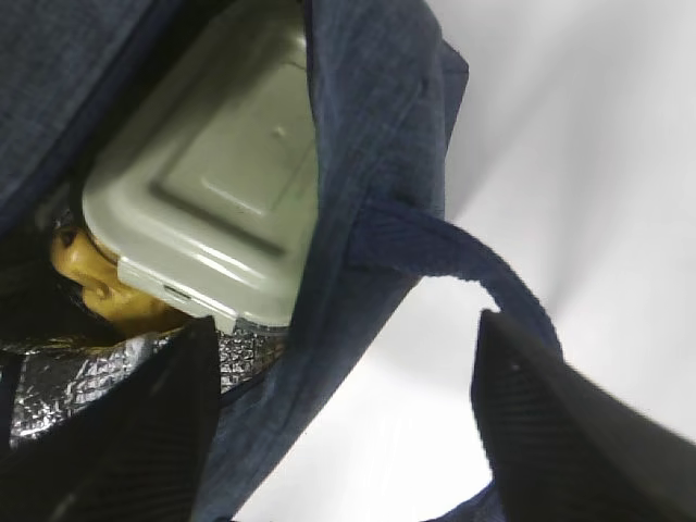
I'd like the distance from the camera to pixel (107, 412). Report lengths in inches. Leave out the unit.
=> 3.2
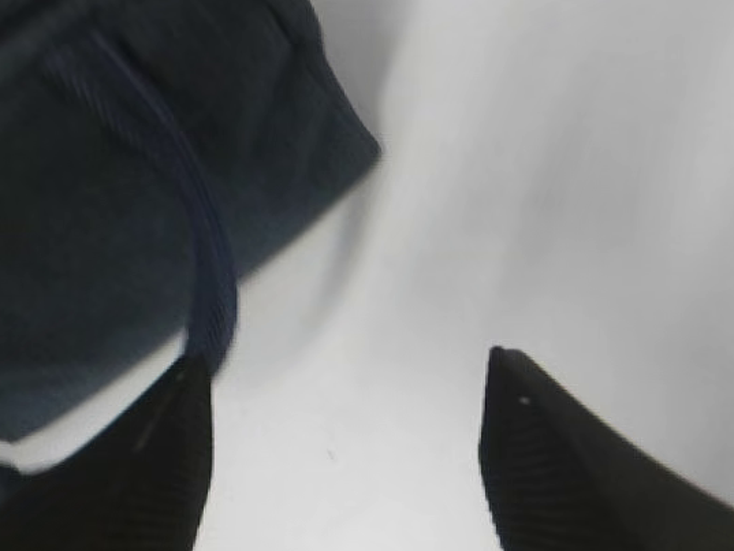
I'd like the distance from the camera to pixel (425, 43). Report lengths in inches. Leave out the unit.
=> 13.8
